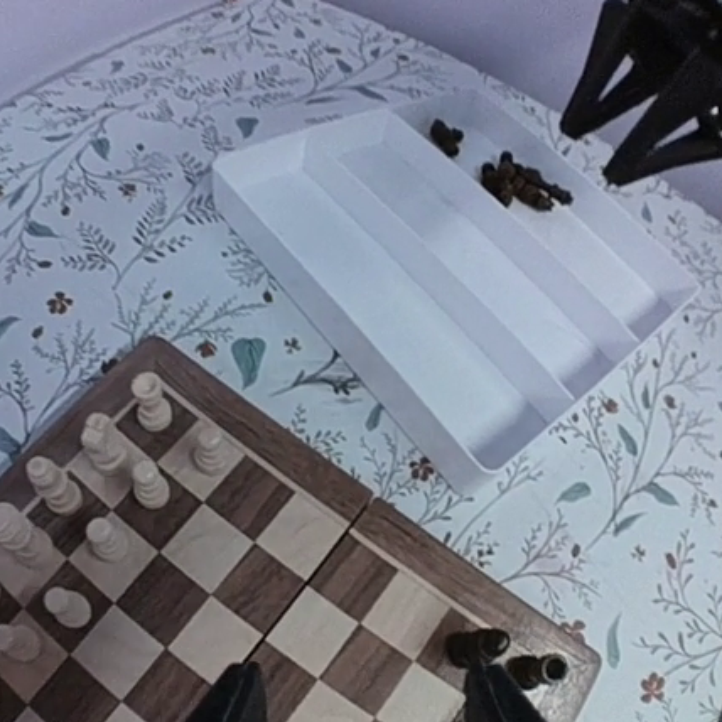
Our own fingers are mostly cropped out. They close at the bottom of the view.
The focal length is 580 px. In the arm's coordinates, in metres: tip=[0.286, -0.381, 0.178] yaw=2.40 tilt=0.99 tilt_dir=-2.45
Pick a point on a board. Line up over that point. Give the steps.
Board: at (272, 564)
Where the gripper would land: (295, 697)
Error right in the picture: about -0.012 m
Error up in the picture: about 0.058 m
Picture right, in the arm's axes = (cos(yaw), sin(yaw)) = (cos(2.40), sin(2.40)) = (-0.737, 0.675)
Picture up, in the arm's axes = (-sin(yaw), cos(yaw)) = (-0.675, -0.737)
Move = error right * picture right + error up * picture up = -0.012 * (-0.737, 0.675) + 0.058 * (-0.675, -0.737) = (-0.030, -0.051) m
Target = tip + move = (0.286, -0.381) + (-0.030, -0.051) = (0.256, -0.432) m
Length of the move = sqrt((-0.030)^2 + (-0.051)^2) = 0.059 m
Lined up already (within 0.02 m)? 0.059 >= 0.02, so no
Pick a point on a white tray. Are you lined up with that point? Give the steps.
White tray: at (478, 312)
Where the gripper would land: (295, 697)
Error right in the picture: about 0.100 m
Error up in the picture: about 0.214 m
Picture right, in the arm's axes = (cos(yaw), sin(yaw)) = (cos(2.40), sin(2.40)) = (-0.737, 0.675)
Picture up, in the arm's axes = (-sin(yaw), cos(yaw)) = (-0.675, -0.737)
Move = error right * picture right + error up * picture up = 0.100 * (-0.737, 0.675) + 0.214 * (-0.675, -0.737) = (-0.218, -0.090) m
Target = tip + move = (0.286, -0.381) + (-0.218, -0.090) = (0.068, -0.471) m
Length of the move = sqrt((-0.218)^2 + (-0.090)^2) = 0.236 m
Lined up (within 0.02 m)? 0.236 >= 0.02, so no
